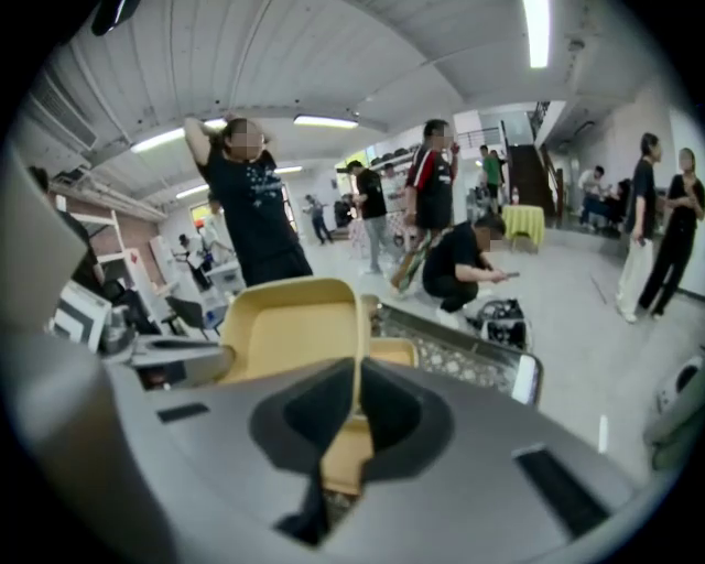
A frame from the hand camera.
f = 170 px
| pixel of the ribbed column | not visible |
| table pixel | (224, 271) |
